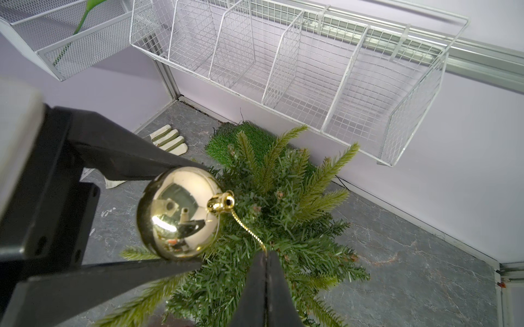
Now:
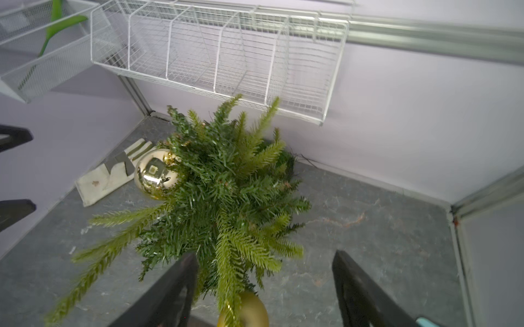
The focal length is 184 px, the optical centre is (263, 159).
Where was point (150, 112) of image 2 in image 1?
[178, 96]
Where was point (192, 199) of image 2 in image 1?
[236, 258]
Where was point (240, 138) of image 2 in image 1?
[297, 178]
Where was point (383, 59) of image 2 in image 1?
[476, 97]
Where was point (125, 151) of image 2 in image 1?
[151, 136]
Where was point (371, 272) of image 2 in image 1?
[399, 325]
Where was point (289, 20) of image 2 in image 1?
[368, 31]
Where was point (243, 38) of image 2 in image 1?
[301, 40]
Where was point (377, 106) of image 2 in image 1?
[446, 146]
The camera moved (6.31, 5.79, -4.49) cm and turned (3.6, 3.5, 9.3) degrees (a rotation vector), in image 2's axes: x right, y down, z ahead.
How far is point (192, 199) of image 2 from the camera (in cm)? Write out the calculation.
Match in image 1: (236, 258)
Lens distortion: small, but non-square pixels can throw off triangulation
Depth ≈ 20.9 cm
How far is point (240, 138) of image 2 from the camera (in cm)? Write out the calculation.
Match in image 1: (297, 178)
Lens distortion: small
With the camera's turn undone = (297, 178) rotated by (-3.6, -3.5, -9.3) degrees = (289, 185)
Disparity in x = 289 - 240 = 49 px
Pixels from centre = 289 - 263 = 26 px
Depth = (focal length * move right - pixels from centre * move ahead) / disparity = (184 * 6.31 - 26 * (-4.49)) / 49 = (1161.04 - (-116.74)) / 49 = 1277.78 / 49 = 26.1 cm
